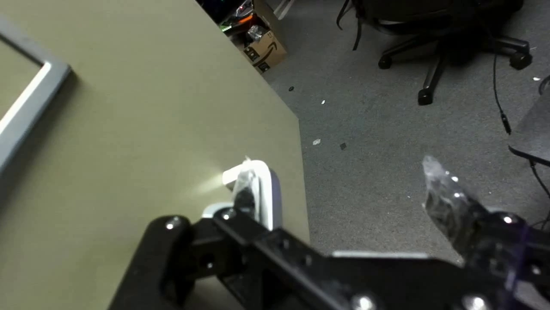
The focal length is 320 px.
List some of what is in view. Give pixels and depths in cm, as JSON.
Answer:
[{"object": "cardboard box", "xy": [264, 49], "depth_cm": 245.7}, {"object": "office chair", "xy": [436, 70], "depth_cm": 157.8}]

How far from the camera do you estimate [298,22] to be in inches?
112.56

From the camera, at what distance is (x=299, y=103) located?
214.4 centimetres

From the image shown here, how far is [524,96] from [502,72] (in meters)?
0.18

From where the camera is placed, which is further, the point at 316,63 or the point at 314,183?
the point at 316,63

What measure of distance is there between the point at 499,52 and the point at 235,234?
185.3cm

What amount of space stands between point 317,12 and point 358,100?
4.297 ft

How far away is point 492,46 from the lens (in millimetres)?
1534

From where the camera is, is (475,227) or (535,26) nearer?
(475,227)

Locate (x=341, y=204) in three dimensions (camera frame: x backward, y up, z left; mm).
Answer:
(-1523, -241, -313)

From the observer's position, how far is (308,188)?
1691 millimetres

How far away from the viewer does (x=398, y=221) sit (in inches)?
52.11

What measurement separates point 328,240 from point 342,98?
0.89m

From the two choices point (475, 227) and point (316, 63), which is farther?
point (316, 63)

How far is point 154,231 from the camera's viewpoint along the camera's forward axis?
0.10 meters

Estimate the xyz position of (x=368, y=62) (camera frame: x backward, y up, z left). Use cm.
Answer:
(-199.4, 58.6, -57.5)

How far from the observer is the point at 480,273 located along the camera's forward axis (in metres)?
0.08

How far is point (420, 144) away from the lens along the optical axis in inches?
57.79
